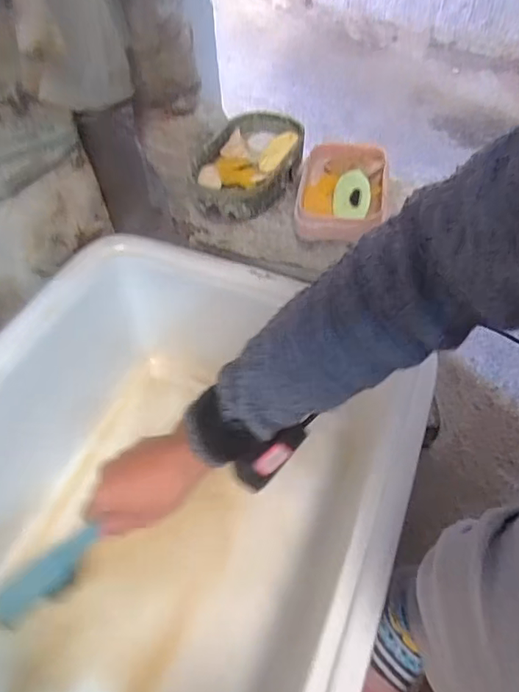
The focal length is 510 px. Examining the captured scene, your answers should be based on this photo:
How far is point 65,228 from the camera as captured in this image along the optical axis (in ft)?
1.798

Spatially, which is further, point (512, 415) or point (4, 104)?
point (512, 415)

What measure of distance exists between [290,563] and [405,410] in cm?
22.4

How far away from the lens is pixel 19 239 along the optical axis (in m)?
0.513

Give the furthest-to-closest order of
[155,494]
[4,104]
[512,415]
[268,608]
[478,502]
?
[512,415] > [478,502] > [268,608] > [4,104] > [155,494]

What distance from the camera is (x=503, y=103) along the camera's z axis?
4.019ft

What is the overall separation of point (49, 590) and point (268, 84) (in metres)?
1.174

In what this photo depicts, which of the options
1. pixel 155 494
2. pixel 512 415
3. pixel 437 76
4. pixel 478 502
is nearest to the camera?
pixel 155 494

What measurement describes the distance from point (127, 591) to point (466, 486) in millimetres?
428

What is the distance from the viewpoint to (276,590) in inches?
20.64

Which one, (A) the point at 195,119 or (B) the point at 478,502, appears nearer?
(A) the point at 195,119

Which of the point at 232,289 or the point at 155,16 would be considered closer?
the point at 155,16

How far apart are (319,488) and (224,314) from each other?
0.737ft

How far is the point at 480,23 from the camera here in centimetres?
134.1

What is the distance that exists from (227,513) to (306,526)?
3.44 inches

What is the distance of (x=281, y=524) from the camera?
55.6cm

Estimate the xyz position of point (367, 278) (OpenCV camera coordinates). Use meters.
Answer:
(0.065, -0.040, 0.302)

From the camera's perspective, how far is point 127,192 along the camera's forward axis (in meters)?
0.685

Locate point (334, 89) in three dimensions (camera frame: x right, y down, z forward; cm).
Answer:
(18.2, -62.7, 123.9)

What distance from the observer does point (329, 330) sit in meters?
0.317

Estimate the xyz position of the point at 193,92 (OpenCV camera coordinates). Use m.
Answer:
(-0.066, -0.255, 0.512)

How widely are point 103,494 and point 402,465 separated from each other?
24.5 cm

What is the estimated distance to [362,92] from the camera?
125.3cm
